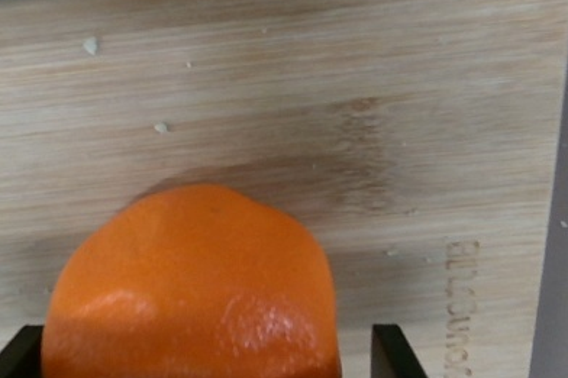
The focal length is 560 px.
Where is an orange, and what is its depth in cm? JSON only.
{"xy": [190, 355], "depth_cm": 11.6}
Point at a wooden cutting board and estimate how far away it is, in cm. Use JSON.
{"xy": [377, 94], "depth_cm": 14.8}
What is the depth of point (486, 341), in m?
0.18
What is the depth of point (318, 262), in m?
0.14
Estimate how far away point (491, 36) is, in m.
0.14
